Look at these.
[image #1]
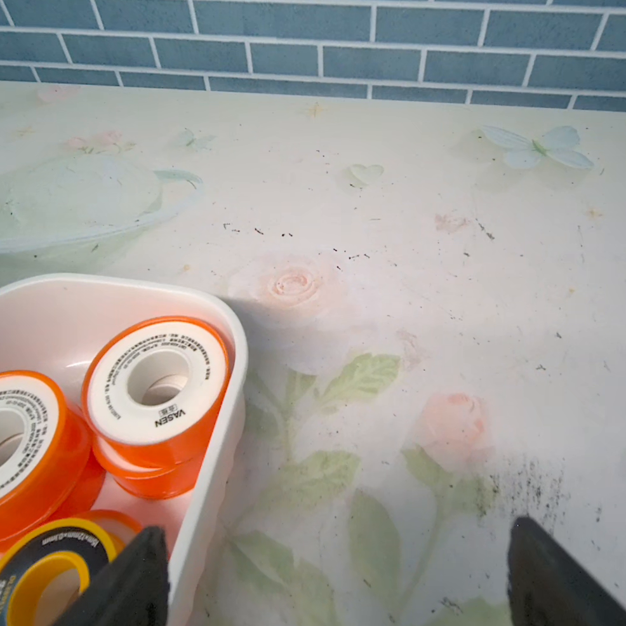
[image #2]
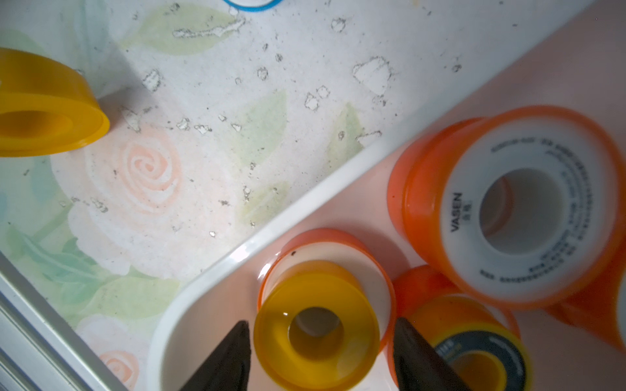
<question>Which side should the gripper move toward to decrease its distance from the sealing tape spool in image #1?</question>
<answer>left</answer>
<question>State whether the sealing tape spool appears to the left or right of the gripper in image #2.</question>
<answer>right</answer>
